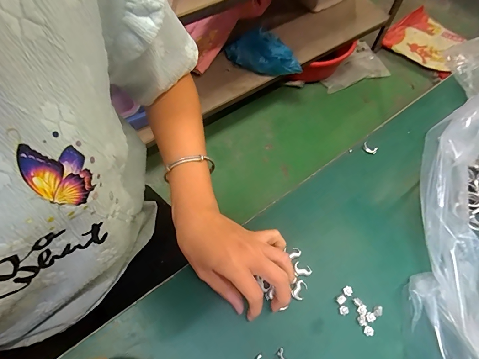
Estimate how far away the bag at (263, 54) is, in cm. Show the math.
Endpoints: (234, 41), (301, 72)
Physical size ≈ 28.6 cm
Size in the image = √((301 - 234)² + (72 - 41)²) = 74 px
Focal length ≈ 290 px
Depth = focal length · physical size / size in the image = 290 · 28.6 / 74 = 112.1 cm
